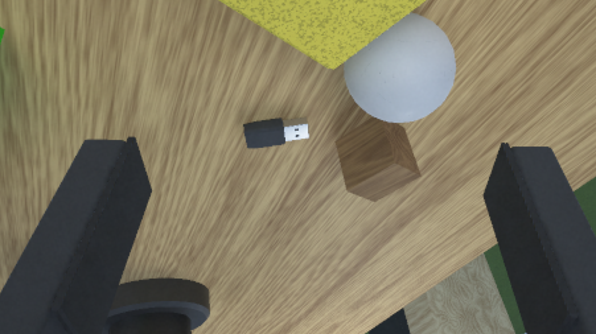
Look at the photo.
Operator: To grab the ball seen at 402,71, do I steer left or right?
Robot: right
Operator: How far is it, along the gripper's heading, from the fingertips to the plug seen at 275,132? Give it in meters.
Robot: Around 0.087 meters forward.
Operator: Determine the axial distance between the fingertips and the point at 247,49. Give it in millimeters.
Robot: 82 millimeters in the pointing direction.
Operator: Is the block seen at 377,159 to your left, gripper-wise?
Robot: No
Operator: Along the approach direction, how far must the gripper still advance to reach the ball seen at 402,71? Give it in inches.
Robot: 2.1 inches more.
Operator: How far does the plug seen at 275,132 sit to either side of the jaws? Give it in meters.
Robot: 0.022 meters to the left, approximately.
